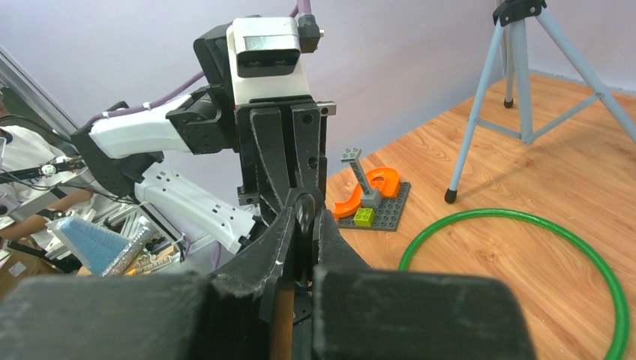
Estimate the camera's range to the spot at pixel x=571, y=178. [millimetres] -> It's about 531 mm away.
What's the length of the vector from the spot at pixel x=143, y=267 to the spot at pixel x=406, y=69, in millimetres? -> My estimate is 856 mm.
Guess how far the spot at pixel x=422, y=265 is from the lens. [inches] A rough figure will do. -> I'd say 21 in.
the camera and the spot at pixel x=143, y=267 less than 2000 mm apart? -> Yes.
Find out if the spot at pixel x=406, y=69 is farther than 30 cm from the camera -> Yes.
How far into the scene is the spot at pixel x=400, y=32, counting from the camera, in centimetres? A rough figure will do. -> Around 77 cm.
